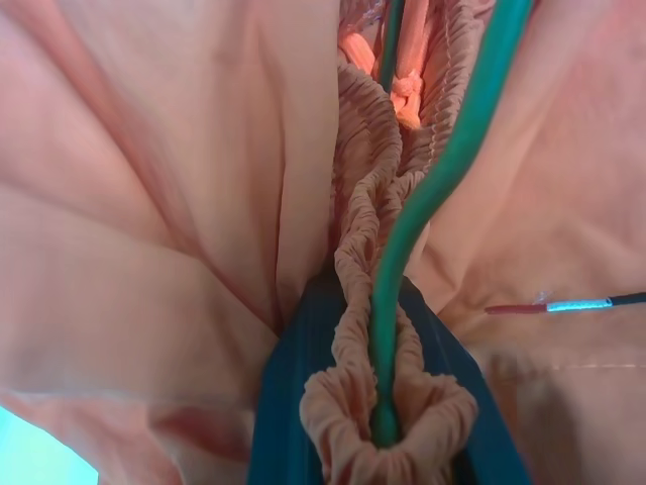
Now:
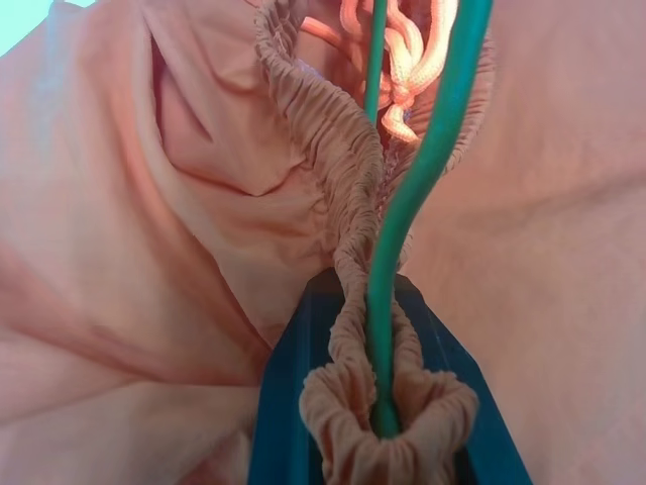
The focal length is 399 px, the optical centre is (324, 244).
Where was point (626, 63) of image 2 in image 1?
out of view
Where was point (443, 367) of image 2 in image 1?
on the gripper
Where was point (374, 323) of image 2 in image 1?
on the gripper
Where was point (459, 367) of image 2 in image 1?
on the gripper
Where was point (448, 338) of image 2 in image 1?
on the gripper
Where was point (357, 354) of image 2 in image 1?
on the gripper
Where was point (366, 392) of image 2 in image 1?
on the gripper
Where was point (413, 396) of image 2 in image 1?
on the gripper
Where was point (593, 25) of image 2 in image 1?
out of view
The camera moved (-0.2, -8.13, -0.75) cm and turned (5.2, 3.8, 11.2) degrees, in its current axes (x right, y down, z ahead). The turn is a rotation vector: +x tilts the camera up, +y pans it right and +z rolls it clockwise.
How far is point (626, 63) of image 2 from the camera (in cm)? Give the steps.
In image 1: out of view, so can't triangulate
Depth ≈ 14.6 cm
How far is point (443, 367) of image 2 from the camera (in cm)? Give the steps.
In image 1: it moves with the camera, so can't triangulate
Depth ≈ 6.3 cm
